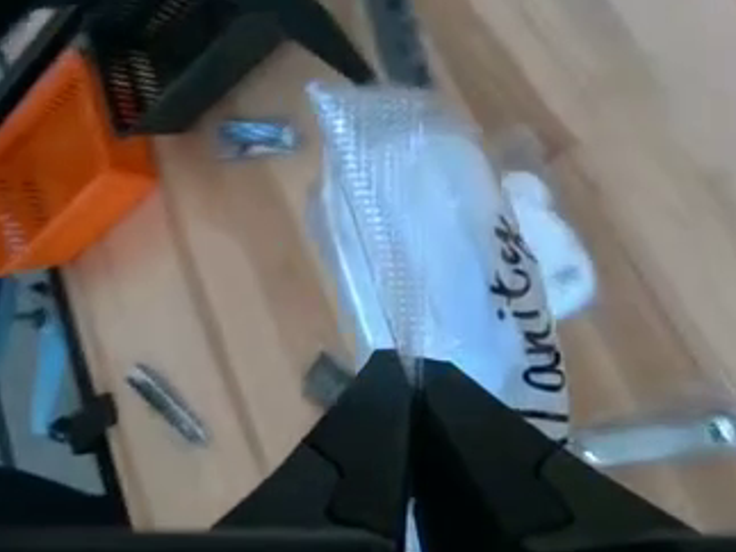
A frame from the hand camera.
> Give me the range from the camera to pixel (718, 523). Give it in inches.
12.8 in
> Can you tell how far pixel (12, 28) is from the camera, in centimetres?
18.4 cm
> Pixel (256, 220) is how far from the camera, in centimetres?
48.9 cm
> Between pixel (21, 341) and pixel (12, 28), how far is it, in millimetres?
2038 mm
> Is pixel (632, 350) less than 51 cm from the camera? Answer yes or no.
yes
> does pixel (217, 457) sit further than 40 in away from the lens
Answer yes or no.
no
